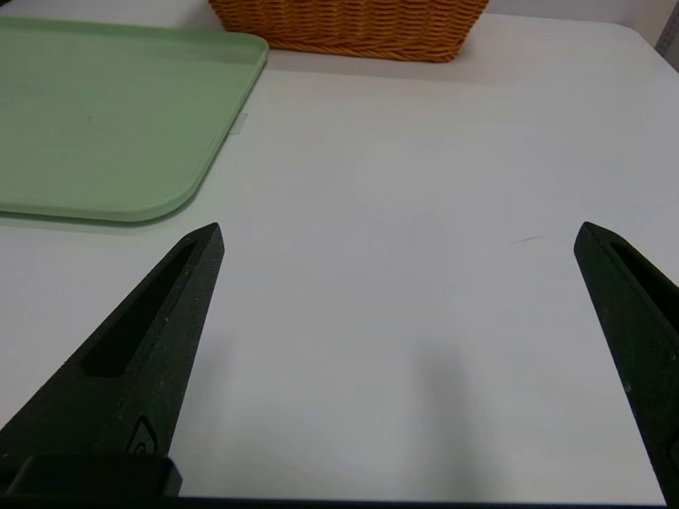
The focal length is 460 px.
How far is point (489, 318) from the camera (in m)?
0.22
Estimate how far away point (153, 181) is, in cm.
28.2
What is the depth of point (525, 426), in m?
0.18
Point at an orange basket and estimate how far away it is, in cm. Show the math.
Pixel: (380, 29)
Endpoints: (232, 31), (469, 31)
Size in pixels = 469 - 232 = 237 px
Real size ~ 22.1 cm
Depth = focal length * real size / size in pixels = 460 * 22.1 / 237 = 42.9 cm
